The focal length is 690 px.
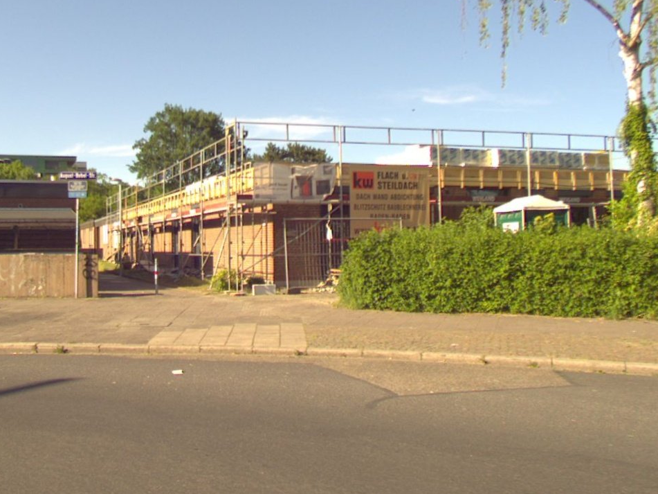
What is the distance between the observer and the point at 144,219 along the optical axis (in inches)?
1435

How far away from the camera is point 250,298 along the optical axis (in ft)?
53.5

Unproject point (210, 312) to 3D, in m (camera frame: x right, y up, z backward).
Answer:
(-2.36, -1.27, -13.70)

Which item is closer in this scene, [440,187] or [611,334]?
[611,334]

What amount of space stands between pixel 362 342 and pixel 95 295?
961 centimetres

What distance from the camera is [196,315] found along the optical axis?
13.2m

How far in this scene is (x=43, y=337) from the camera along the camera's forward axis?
1010 centimetres

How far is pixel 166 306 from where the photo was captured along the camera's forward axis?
14.6 meters

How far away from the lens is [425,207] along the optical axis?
20547 mm

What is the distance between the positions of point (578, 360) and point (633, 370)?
69 cm

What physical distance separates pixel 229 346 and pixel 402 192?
11339 mm

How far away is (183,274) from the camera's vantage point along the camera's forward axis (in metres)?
25.5

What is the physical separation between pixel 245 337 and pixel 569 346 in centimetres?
430

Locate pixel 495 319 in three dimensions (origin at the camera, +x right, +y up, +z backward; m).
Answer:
(2.70, -1.17, -12.39)

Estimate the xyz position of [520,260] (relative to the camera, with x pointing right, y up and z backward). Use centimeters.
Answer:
(343, -23, -1373)

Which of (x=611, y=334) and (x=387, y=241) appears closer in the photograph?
(x=611, y=334)

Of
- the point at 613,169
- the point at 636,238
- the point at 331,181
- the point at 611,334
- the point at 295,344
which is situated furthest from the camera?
the point at 613,169

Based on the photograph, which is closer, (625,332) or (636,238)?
(625,332)

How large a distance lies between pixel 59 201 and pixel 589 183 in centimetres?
1743

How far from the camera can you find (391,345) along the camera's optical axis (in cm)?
982

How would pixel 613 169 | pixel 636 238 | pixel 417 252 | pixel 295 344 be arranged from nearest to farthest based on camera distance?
1. pixel 295 344
2. pixel 636 238
3. pixel 417 252
4. pixel 613 169

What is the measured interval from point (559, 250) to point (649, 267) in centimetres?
140

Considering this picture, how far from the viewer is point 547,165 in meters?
23.6
